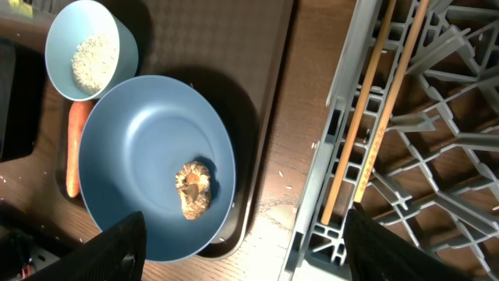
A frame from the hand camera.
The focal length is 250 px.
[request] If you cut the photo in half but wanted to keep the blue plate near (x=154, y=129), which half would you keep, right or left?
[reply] Left
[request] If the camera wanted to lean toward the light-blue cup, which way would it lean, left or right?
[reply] Left
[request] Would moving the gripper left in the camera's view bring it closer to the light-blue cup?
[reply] Yes
